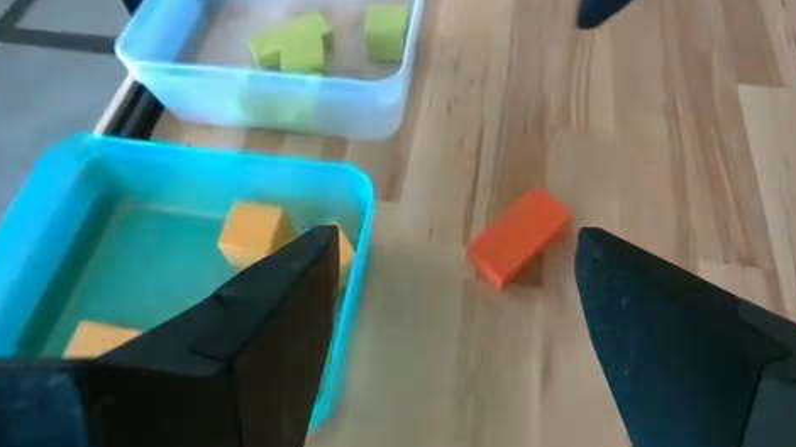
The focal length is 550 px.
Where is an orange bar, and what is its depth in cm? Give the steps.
Pixel: (517, 237)
Edge pixels: (480, 272), (556, 201)
Span in pixels = sqrt((556 - 480)^2 + (272 - 201)^2) = 104 px
True span: about 6.2 cm
Distance from the camera = focal length * true span / span in pixels = 550 * 6.2 / 104 = 32.8 cm
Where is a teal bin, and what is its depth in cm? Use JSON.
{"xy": [99, 254], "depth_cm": 33.4}
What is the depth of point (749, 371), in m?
0.061
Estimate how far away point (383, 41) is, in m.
0.401
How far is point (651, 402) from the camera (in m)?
0.081
